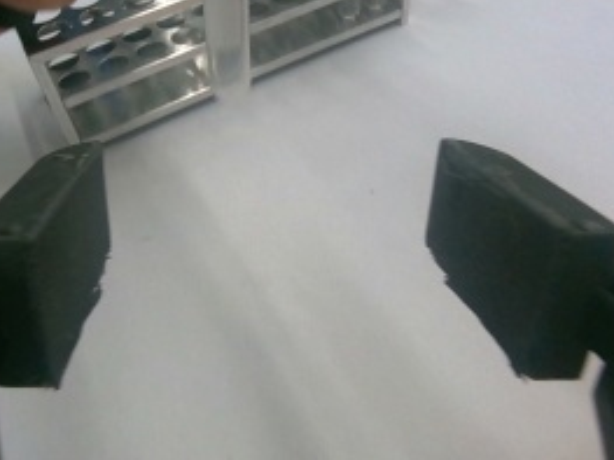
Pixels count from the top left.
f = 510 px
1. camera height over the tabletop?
Approximately 18.7 centimeters
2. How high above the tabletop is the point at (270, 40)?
Approximately 2.2 centimeters
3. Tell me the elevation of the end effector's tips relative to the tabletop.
Approximately 10.3 centimeters
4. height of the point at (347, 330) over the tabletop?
Approximately 0.0 centimeters
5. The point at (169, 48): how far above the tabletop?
Approximately 4.2 centimeters
